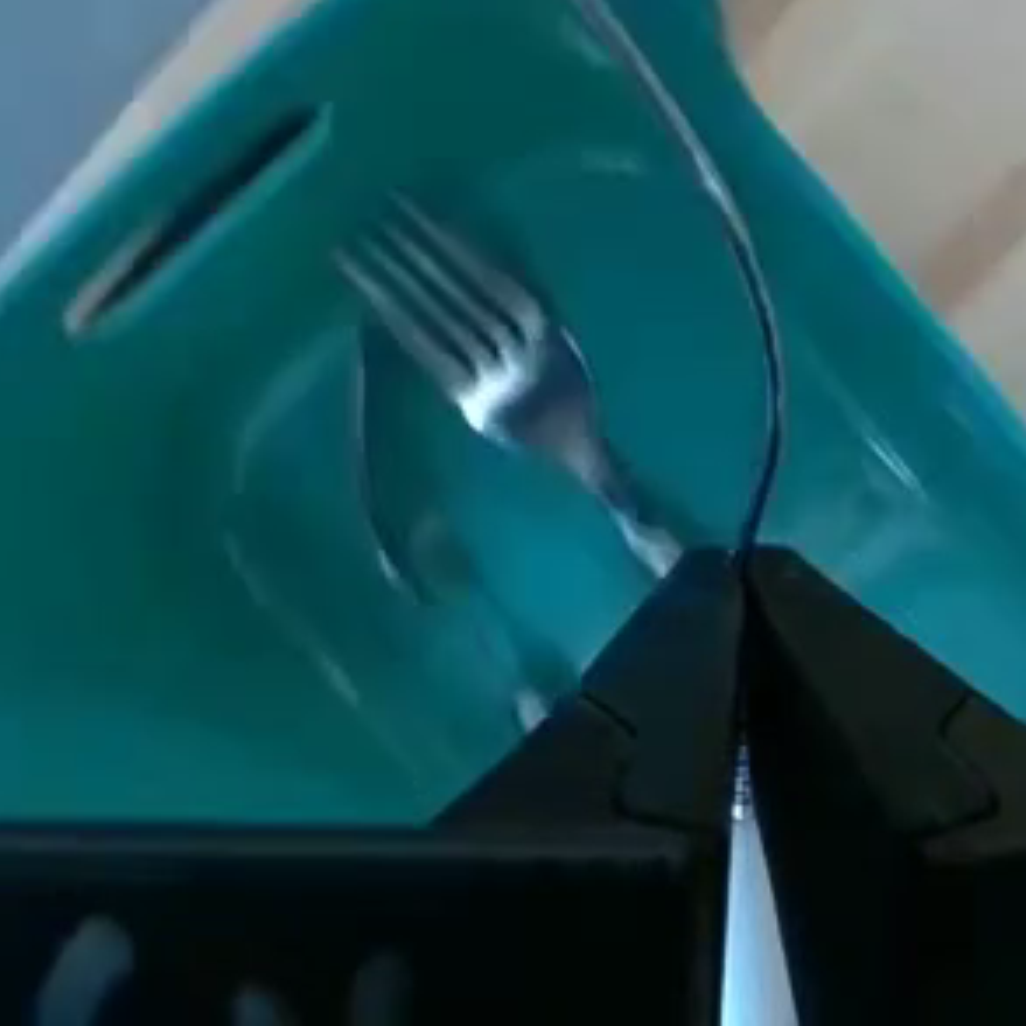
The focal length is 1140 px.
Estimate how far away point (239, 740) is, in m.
0.19
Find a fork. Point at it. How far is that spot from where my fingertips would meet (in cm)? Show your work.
Where the fingertips would meet: pixel (749, 604), depth ≈ 11.0 cm
Fork: pixel (453, 306), depth ≈ 20.1 cm
Ahead = object depth - fingertip depth = 20.1 - 11.0 = 9.1 cm
Right of the fingertips ≈ -4.4 cm
Down from the fingertips ≈ -3.7 cm
Total distance = √(ahead² + right² + down²) = √(9.1² + (-4.4)² + (-3.7)²) = 10.8 cm
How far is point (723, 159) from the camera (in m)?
0.18
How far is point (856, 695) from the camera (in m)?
0.07
